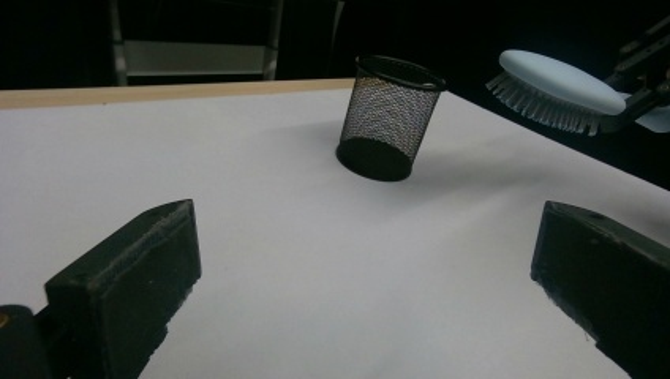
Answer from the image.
the cup @ <398, 89> length: 125mm
width of the cup @ <398, 89>: 76mm
the cup @ <398, 89> z-depth: 289mm
